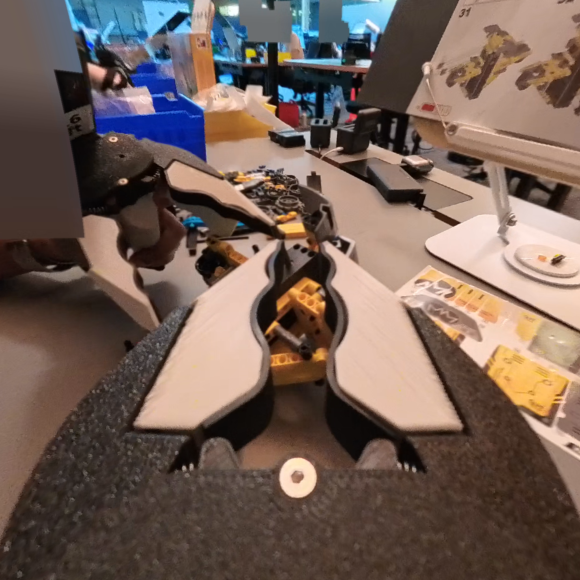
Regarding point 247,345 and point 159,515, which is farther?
point 247,345

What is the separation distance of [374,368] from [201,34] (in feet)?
3.636

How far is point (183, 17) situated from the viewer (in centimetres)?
186.2

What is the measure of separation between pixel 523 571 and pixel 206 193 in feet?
0.796

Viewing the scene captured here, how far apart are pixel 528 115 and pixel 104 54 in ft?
3.180

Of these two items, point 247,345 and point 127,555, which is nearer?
point 127,555

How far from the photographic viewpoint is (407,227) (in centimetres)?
42.8

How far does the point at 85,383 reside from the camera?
0.249m

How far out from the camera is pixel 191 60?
91.4cm

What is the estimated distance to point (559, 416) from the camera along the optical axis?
0.215m

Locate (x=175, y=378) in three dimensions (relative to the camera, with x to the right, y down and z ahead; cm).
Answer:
(-2.6, 2.0, 7.5)

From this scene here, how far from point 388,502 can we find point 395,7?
500 mm

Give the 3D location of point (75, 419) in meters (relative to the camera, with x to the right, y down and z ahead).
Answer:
(-0.043, 0.026, 0.068)

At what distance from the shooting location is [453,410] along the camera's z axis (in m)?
0.066

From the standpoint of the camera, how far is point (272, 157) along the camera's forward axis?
2.228 ft

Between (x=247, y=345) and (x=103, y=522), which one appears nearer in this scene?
(x=103, y=522)

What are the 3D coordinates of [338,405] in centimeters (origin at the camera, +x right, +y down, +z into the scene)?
(1.1, 2.6, 7.3)

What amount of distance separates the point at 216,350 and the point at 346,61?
281.7cm

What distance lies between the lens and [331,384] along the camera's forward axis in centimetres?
7.3

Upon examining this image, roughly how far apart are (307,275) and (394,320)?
0.435 ft

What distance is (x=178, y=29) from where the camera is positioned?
1.932 m
